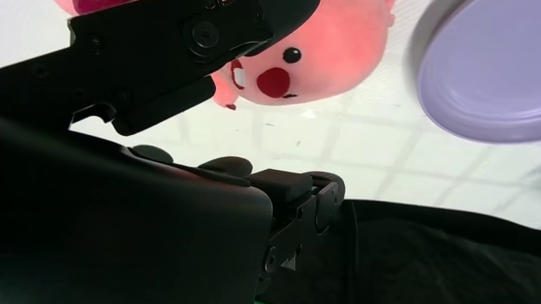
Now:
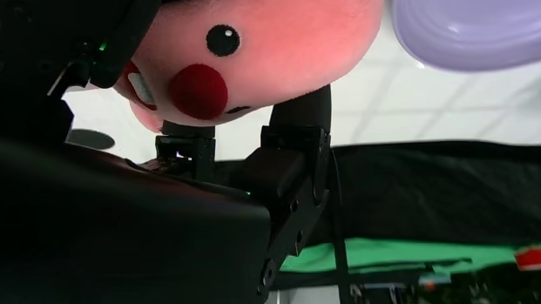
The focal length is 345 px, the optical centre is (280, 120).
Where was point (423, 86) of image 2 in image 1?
[444, 152]
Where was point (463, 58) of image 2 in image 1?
[477, 129]
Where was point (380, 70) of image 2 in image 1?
[407, 131]
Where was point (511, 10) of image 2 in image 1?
[517, 95]
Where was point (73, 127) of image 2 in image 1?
[145, 142]
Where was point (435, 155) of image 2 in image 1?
[456, 236]
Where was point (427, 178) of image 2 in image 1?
[446, 258]
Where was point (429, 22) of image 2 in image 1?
[449, 95]
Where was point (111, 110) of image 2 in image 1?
[181, 132]
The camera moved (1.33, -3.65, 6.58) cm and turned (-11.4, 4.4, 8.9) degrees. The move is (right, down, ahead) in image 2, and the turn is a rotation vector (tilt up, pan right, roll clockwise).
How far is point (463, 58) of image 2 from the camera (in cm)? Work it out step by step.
In image 1: (477, 129)
Lens distortion: small
With the camera's turn undone = (477, 129) rotated by (11.4, -4.4, -8.9) degrees = (441, 33)
Disparity in y = 33 − 58 = -25 px
Pixels from centre = 33 − 120 = -87 px
Depth = (focal length × move down − pixels from centre × move ahead) ÷ disparity = (345 × (-3.65) − (-87) × 6.58) ÷ (-25) = (-1259.25 − (-572.46)) ÷ (-25) = -686.79 ÷ (-25) = 27.5 cm
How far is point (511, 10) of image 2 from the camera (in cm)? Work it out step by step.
In image 1: (517, 95)
Lens distortion: small
With the camera's turn undone = (517, 95) rotated by (11.4, -4.4, -8.9) degrees = (477, -8)
Disparity in x = 477 − 511 = -34 px
Pixels from centre = 477 − 280 = 197 px
Depth = (focal length × move right − pixels from centre × move ahead) ÷ disparity = (345 × 1.33 − 197 × 6.58) ÷ (-34) = (458.85 − 1296.26) ÷ (-34) = -837.41 ÷ (-34) = 24.6 cm
